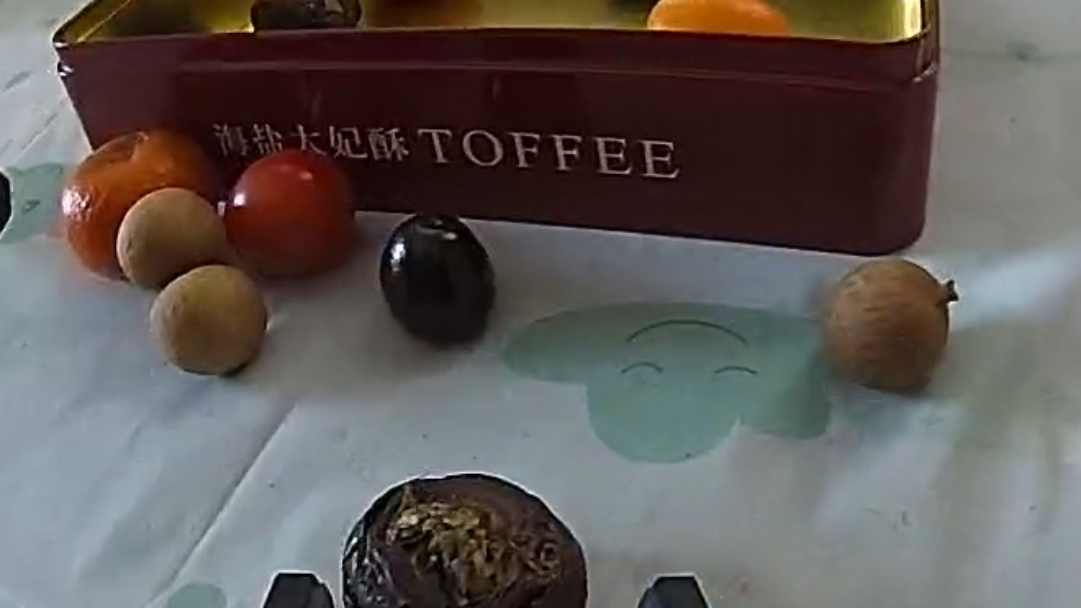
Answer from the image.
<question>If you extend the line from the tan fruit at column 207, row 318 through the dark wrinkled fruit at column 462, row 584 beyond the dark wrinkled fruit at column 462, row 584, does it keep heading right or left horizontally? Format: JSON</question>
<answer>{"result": "right"}</answer>
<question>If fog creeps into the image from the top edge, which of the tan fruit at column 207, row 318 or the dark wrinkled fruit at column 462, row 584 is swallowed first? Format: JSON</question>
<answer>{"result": "the tan fruit"}</answer>
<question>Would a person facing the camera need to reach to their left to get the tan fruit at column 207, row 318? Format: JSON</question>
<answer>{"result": "no"}</answer>
